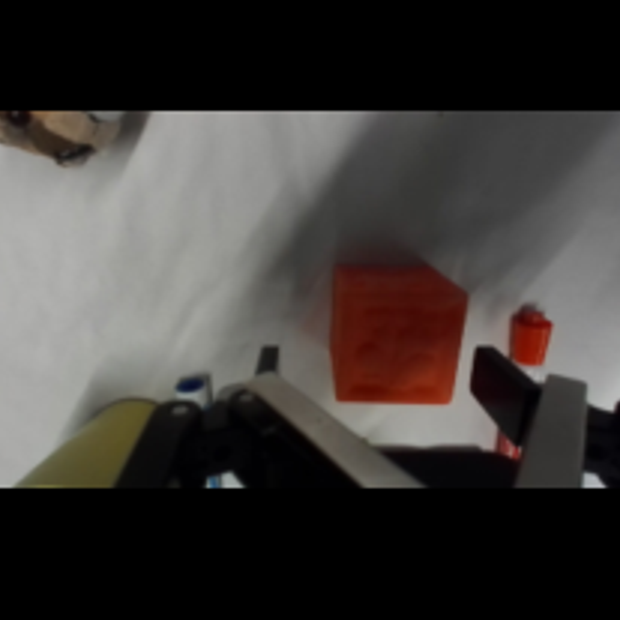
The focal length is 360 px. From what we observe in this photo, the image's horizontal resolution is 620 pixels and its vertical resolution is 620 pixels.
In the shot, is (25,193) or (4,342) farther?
(4,342)

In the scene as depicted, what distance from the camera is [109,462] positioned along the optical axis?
0.576 feet

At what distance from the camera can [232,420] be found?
10.5 cm

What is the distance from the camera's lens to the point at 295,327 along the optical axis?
21.6 cm

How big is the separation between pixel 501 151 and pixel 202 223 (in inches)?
6.31

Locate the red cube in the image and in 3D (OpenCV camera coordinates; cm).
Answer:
(396, 333), at (3.9, 1.1, 16.5)

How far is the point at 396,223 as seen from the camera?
7.74 inches

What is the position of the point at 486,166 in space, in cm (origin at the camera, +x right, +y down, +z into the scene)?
(9.1, -7.4, 18.7)

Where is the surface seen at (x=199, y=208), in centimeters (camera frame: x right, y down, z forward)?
(-6.0, -5.5, 19.3)

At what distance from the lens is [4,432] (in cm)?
24.1

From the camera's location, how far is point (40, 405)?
0.769 feet

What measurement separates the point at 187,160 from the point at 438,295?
0.142 meters

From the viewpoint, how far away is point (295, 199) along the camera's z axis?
192 millimetres

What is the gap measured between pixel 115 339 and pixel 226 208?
107 mm

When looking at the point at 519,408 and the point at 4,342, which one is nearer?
the point at 519,408

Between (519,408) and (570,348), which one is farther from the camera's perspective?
(570,348)

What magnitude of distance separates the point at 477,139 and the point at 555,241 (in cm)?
7.2

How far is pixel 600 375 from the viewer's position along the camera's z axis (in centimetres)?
22.8
